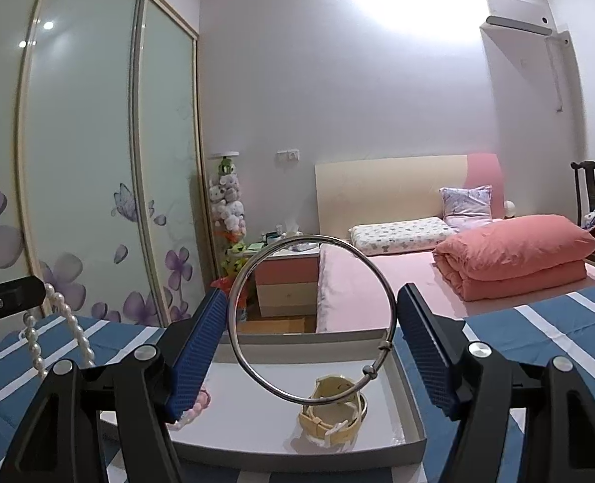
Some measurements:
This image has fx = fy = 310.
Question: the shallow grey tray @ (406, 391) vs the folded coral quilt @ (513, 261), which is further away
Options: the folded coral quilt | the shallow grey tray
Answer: the folded coral quilt

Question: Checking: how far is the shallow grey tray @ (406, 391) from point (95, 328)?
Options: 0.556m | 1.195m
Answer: 0.556m

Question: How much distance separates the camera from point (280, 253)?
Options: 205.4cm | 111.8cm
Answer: 205.4cm

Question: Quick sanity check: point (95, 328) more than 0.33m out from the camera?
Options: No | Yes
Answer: Yes

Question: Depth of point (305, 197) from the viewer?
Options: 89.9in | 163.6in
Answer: 89.9in

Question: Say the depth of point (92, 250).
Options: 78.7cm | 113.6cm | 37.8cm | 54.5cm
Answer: 113.6cm

